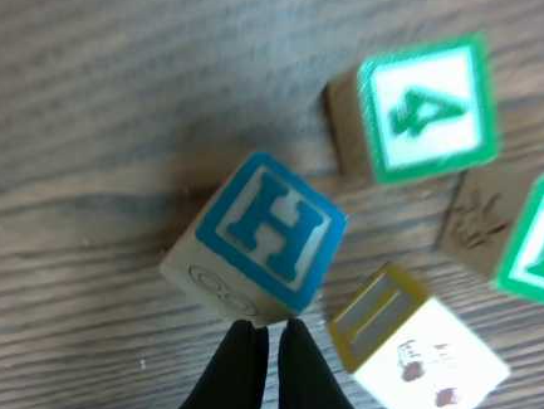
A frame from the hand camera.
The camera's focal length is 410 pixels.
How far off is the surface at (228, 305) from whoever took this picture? Around 9.4 cm.
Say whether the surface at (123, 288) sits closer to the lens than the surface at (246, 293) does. No.
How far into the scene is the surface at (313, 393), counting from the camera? Around 6.1 cm.
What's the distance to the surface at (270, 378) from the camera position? Around 13.5 cm.
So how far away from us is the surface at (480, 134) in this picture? Around 9.5 cm.
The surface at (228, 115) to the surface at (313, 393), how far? Around 8.2 cm.
